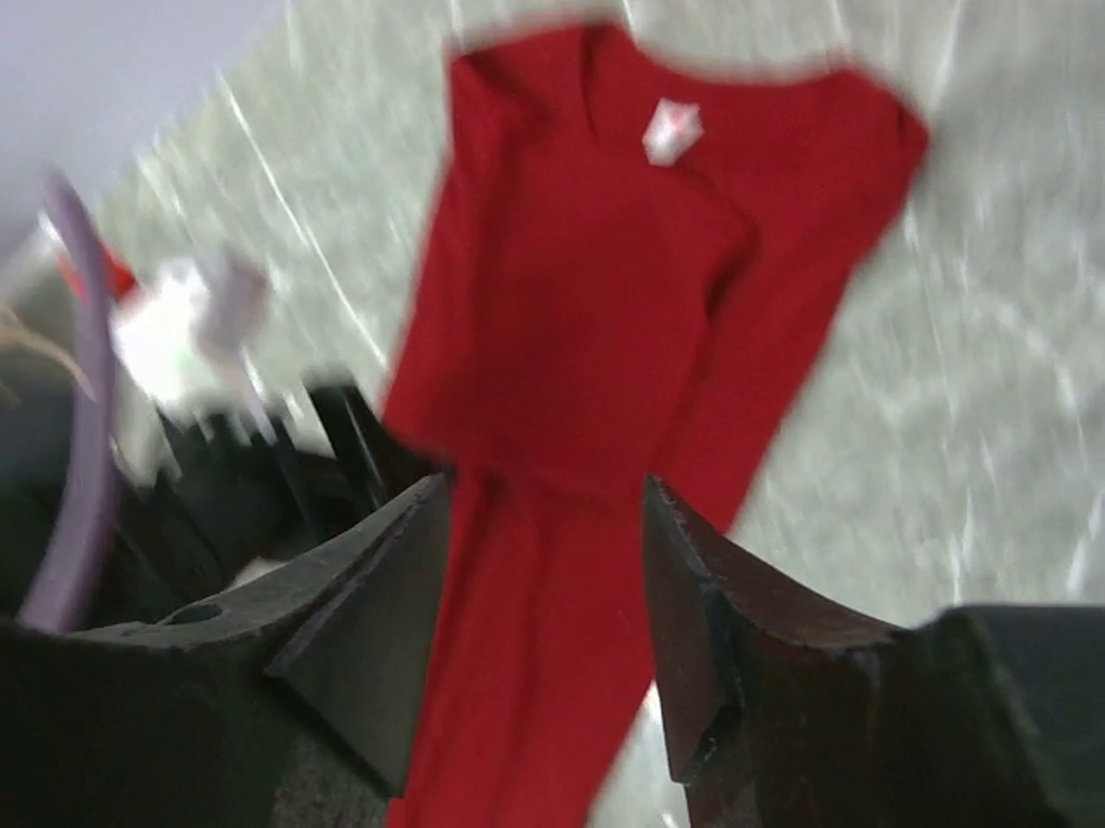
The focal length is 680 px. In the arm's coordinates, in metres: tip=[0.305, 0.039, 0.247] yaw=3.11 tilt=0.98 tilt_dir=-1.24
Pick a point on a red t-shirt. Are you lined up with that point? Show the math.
Red t-shirt: at (624, 314)
Spot straight below the gripper: (771, 449)
Error right in the picture ≈ -0.079 m
Error up in the picture ≈ 0.076 m
Picture right, in the arm's axes = (cos(yaw), sin(yaw)) = (cos(3.11), sin(3.11)) = (-1.000, 0.032)
Picture up, in the arm's axes = (-sin(yaw), cos(yaw)) = (-0.032, -1.000)
Move = error right * picture right + error up * picture up = -0.079 * (-1.000, 0.032) + 0.076 * (-0.032, -1.000) = (0.077, -0.079) m
Target = tip + move = (0.305, 0.039) + (0.077, -0.079) = (0.382, -0.040) m
Distance to move = sqrt(0.077^2 + (-0.079)^2) = 0.110 m
Lined up (within 0.02 m)? 0.110 >= 0.02, so no
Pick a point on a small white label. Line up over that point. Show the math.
Small white label: at (674, 130)
Spot straight below the gripper: (771, 449)
Error right in the picture ≈ -0.052 m
Error up in the picture ≈ 0.178 m
Picture right, in the arm's axes = (cos(yaw), sin(yaw)) = (cos(3.11), sin(3.11)) = (-1.000, 0.032)
Picture up, in the arm's axes = (-sin(yaw), cos(yaw)) = (-0.032, -1.000)
Move = error right * picture right + error up * picture up = -0.052 * (-1.000, 0.032) + 0.178 * (-0.032, -1.000) = (0.046, -0.180) m
Target = tip + move = (0.305, 0.039) + (0.046, -0.180) = (0.351, -0.141) m
Distance to move = sqrt(0.046^2 + (-0.180)^2) = 0.186 m
Lined up to begin with (within 0.02 m)? 0.186 >= 0.02, so no
